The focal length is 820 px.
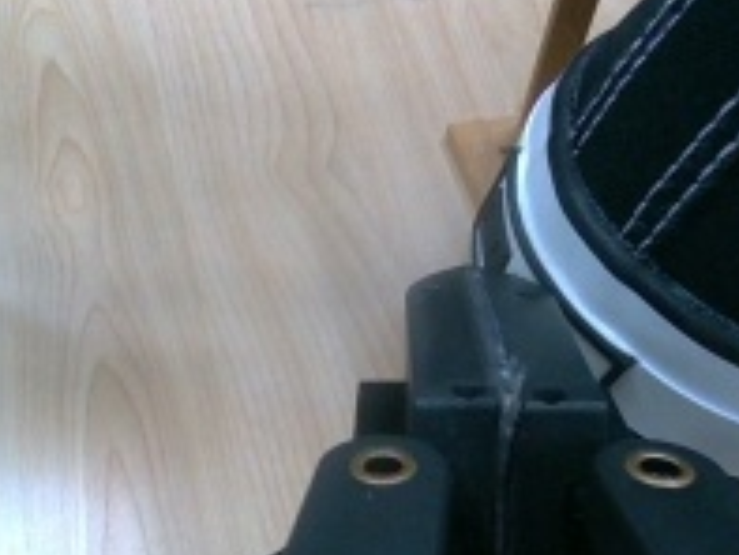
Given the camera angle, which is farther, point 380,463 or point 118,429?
point 118,429

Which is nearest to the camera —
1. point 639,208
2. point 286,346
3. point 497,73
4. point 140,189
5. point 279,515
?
point 639,208

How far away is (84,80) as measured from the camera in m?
0.423

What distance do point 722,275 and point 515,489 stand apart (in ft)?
0.150

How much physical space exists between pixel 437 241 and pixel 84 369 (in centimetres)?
16.3

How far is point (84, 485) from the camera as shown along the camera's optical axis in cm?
30.7

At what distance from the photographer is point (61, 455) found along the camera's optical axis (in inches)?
12.34

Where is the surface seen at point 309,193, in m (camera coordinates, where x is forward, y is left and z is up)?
(0.391, 0.028, 0.040)

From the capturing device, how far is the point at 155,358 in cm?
33.8

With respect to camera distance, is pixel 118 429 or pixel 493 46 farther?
pixel 493 46

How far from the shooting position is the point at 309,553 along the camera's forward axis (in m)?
0.063

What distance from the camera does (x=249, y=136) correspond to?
0.409 m

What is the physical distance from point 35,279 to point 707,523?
13.31 inches

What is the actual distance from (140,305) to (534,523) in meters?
0.294

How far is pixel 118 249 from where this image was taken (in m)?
0.367

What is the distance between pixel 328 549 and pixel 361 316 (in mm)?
292

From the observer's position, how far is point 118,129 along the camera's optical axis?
0.406 metres

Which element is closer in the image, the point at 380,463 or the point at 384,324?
the point at 380,463

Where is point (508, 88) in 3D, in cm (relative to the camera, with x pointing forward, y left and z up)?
(44.0, -7.5, 10.1)

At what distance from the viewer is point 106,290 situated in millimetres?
355

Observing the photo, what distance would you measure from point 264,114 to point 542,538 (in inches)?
14.20

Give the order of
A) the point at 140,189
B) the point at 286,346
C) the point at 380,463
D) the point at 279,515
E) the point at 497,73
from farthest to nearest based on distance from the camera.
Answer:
the point at 497,73
the point at 140,189
the point at 286,346
the point at 279,515
the point at 380,463

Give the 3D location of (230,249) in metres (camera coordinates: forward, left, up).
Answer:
(0.370, 0.062, 0.012)
